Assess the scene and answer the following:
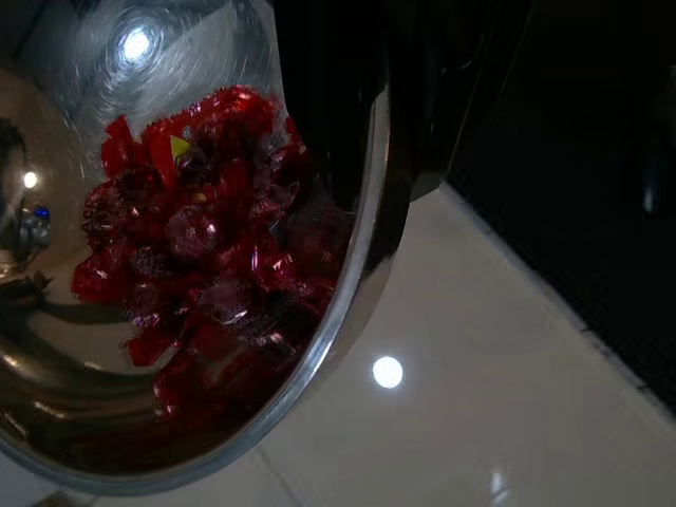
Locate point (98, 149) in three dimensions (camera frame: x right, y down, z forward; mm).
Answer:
(-90, -37, 159)

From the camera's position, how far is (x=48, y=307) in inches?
6.07

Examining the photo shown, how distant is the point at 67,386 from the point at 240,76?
4.55 inches

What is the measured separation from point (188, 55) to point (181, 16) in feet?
0.041

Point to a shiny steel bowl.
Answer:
(128,424)

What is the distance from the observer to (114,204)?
0.471ft

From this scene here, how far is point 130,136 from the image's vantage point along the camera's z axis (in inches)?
6.02

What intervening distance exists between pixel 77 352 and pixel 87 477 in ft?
0.194

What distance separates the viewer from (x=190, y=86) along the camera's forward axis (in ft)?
0.477

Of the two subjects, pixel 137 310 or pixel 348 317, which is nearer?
pixel 348 317

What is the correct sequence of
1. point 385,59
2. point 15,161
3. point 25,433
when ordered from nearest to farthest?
point 385,59 < point 25,433 < point 15,161

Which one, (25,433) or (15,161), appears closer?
(25,433)

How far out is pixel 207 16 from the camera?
0.140 m

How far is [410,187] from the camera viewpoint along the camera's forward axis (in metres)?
0.076

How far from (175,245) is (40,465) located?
2.51 inches

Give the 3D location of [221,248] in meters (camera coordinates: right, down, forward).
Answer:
(-0.034, 0.000, 0.125)

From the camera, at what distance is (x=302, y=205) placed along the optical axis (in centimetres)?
11.7

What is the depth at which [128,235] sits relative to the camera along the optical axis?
0.454ft
